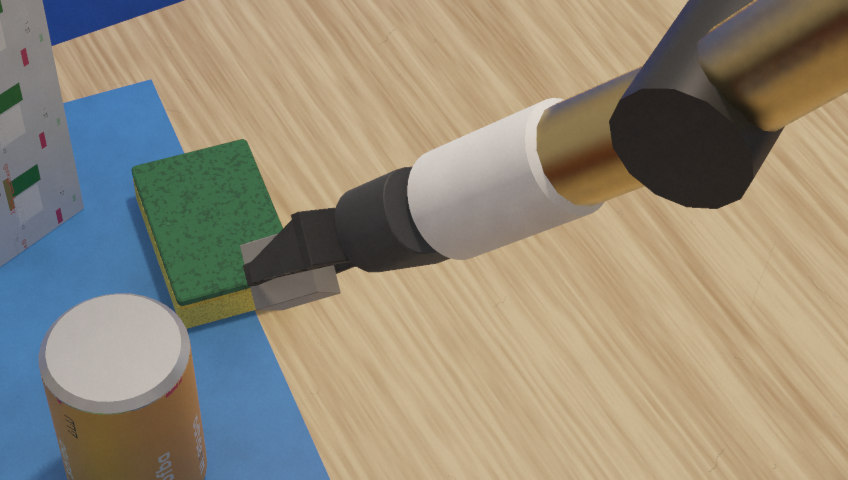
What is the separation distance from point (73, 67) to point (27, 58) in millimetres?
193

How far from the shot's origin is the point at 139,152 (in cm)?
111.8

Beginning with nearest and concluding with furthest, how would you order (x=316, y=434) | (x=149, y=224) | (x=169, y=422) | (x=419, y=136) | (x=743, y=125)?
(x=743, y=125)
(x=169, y=422)
(x=316, y=434)
(x=149, y=224)
(x=419, y=136)

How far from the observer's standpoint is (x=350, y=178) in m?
1.106

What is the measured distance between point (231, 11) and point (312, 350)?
0.956 ft

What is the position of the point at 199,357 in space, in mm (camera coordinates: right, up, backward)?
(-127, -66, -1015)

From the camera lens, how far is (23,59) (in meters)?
0.974

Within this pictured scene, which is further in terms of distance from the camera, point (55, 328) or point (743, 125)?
point (55, 328)

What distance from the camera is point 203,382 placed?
1004mm

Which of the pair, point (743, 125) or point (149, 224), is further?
point (149, 224)

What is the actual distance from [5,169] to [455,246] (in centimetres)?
37.7

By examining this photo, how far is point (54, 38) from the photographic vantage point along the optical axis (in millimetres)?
1406

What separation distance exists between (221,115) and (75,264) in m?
0.146

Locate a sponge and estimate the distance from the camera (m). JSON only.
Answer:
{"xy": [205, 226], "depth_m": 1.042}

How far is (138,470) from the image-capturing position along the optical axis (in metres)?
0.900

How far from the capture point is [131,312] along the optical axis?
0.895 meters

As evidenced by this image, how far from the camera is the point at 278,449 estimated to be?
3.198 feet

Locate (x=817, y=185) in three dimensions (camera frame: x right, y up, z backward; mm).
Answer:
(242, 33, -1106)
